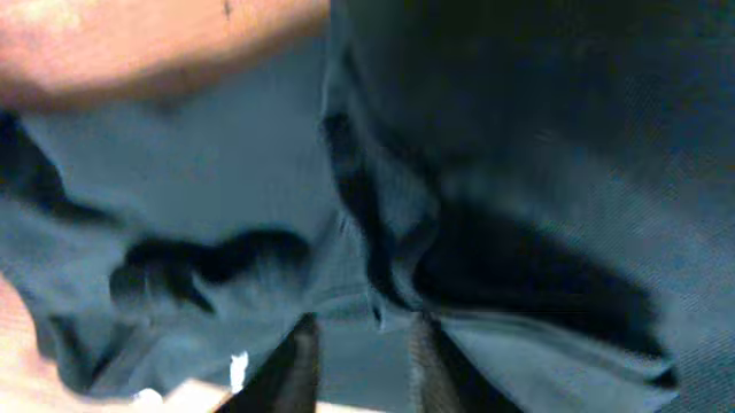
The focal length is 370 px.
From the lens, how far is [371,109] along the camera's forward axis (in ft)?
0.44

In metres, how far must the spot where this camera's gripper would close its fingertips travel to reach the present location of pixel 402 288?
0.05

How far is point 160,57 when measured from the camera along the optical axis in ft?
0.55

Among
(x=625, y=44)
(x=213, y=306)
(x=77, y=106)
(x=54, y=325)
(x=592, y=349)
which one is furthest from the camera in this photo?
(x=54, y=325)

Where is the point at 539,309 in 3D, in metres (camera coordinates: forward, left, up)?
(0.137, -0.065, -0.039)

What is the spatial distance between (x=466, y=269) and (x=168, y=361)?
0.18m

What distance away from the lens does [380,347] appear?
0.18 metres

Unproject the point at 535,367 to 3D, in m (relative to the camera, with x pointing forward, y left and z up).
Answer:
(0.147, -0.068, -0.065)

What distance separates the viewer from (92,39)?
6.93 inches

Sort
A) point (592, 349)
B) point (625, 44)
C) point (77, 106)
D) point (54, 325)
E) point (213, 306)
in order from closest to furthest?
point (625, 44)
point (592, 349)
point (213, 306)
point (77, 106)
point (54, 325)

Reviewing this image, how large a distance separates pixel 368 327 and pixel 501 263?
2.75 inches

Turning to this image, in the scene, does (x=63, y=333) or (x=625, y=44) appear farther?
(x=63, y=333)

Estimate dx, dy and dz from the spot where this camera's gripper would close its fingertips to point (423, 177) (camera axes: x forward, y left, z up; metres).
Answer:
(0.040, -0.022, 0.045)

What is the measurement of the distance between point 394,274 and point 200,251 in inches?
3.48

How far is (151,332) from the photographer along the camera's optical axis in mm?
210

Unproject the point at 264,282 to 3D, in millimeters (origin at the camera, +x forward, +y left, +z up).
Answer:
(149, 40, -31)

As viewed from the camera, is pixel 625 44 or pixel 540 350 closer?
pixel 625 44

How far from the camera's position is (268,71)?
0.15 m

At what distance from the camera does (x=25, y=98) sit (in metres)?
0.21

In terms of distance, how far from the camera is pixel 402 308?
0.14 m

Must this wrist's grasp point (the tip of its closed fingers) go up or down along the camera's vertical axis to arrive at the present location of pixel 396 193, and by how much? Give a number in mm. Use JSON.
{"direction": "up", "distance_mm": 39}

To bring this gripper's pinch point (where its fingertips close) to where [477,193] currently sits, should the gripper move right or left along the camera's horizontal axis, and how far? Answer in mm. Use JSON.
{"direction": "right", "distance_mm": 41}

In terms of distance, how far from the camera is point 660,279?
4.99 inches

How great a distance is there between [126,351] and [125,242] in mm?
90

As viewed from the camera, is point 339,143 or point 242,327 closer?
point 339,143

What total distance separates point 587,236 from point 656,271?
0.03 metres
